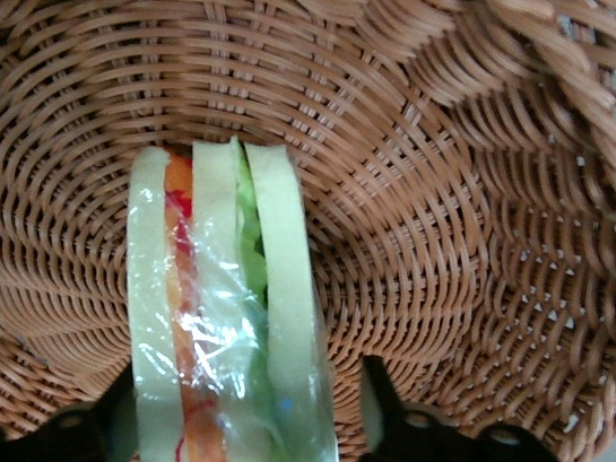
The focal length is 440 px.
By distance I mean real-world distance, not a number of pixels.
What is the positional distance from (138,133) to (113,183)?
0.073 ft

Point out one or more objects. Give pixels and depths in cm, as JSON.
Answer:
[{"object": "basket", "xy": [460, 234], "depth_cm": 15.7}, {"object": "wrapped sandwich", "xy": [224, 347], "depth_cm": 11.3}]

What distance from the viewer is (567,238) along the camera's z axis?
4.97 inches

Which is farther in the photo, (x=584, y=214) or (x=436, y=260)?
(x=436, y=260)

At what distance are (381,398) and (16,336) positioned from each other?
178 millimetres

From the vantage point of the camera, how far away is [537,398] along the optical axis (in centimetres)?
16.1

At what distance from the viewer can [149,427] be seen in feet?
0.363

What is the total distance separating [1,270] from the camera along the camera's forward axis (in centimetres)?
17.9

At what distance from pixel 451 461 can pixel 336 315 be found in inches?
3.28

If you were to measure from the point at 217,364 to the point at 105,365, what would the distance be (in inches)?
5.12

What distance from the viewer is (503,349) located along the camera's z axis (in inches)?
6.72

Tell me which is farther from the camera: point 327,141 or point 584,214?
point 327,141

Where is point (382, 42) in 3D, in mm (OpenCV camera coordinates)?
(20, -51, 119)

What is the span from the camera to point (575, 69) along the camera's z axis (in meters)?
0.085

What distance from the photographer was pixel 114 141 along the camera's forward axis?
0.146m

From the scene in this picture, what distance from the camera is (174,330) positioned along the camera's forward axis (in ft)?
0.370

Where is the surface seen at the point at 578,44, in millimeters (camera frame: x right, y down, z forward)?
(51, -36, 85)

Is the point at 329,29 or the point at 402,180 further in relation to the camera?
the point at 402,180
